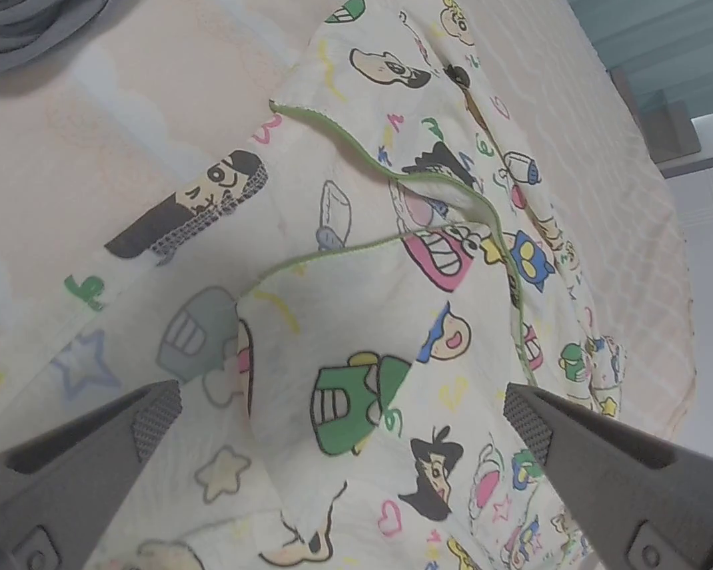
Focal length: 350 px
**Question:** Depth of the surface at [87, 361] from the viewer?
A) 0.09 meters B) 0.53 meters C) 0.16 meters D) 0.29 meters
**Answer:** A

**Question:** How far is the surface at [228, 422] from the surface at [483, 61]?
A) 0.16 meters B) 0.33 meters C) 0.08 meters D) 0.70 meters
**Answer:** B

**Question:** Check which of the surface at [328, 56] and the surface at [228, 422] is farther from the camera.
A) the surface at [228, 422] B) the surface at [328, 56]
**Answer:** B

